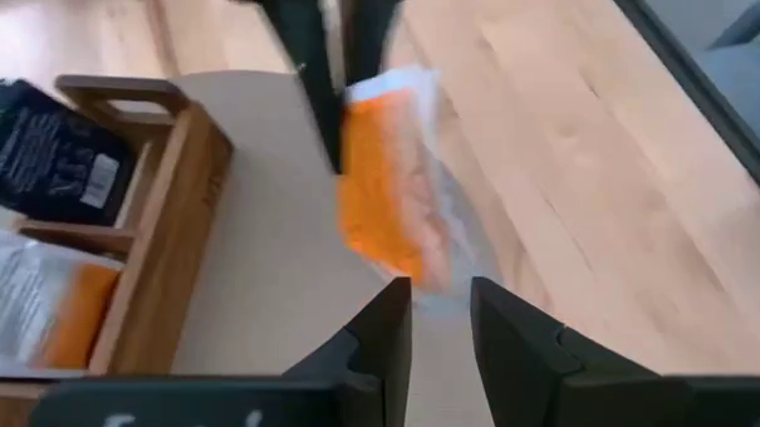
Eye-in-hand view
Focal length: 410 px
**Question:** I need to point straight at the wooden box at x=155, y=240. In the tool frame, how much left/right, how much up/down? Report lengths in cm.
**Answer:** left by 14 cm / down by 2 cm

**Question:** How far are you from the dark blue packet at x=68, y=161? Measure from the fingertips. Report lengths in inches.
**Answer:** 9 in

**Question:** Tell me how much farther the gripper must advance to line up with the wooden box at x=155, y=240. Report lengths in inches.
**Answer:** 4 in

